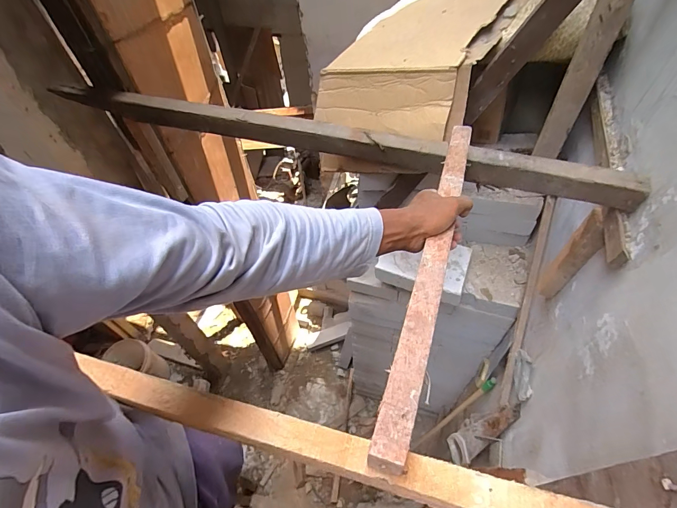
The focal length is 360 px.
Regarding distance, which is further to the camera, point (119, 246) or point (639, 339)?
point (639, 339)

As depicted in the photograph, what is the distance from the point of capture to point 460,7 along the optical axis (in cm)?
100.8

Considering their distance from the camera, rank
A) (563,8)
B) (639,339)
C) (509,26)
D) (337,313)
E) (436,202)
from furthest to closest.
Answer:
1. (337,313)
2. (509,26)
3. (563,8)
4. (639,339)
5. (436,202)

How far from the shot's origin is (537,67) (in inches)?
54.14

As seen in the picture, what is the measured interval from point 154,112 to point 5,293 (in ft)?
2.778

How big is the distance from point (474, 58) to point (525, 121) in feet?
2.687

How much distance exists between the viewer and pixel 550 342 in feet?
2.897

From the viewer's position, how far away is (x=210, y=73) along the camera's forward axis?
1137 millimetres

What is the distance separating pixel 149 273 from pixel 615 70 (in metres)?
1.130

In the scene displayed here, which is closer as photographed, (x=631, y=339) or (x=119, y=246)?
(x=119, y=246)

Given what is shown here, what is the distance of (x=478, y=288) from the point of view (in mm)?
1215

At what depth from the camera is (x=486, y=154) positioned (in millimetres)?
692

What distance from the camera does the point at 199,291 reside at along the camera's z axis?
29.4 centimetres

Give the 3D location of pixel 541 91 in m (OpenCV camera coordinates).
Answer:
(0.809, -0.646, 1.427)

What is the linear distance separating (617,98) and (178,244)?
1.021 meters

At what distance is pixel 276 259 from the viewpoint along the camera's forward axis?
35.3 centimetres

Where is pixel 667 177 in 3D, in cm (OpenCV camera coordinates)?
(52.9, -12.3, 57.5)

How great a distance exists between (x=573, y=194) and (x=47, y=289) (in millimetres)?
773

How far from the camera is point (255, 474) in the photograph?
2.161 meters

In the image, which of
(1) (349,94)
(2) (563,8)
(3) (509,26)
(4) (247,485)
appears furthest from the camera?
(4) (247,485)

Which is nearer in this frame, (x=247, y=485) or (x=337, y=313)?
(x=247, y=485)

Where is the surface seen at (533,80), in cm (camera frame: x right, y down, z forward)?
(76.8, -68.3, 140.6)

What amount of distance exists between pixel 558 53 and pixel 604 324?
652mm
